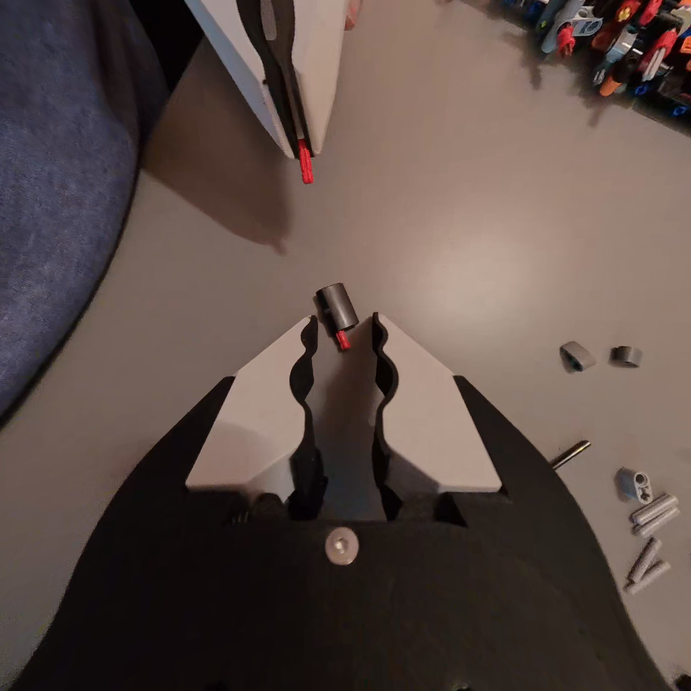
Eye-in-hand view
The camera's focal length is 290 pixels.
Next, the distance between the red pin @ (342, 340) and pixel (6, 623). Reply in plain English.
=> They're about 21.5 centimetres apart.
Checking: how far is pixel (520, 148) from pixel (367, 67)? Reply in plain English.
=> My estimate is 10.0 centimetres.
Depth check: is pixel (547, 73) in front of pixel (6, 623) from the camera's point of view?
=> no
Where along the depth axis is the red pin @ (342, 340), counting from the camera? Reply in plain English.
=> Somewhere near 14.9 centimetres.
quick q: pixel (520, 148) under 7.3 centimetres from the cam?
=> no
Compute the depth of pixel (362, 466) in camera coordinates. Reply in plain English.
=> That's 15.1 centimetres.
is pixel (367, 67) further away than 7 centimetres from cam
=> yes
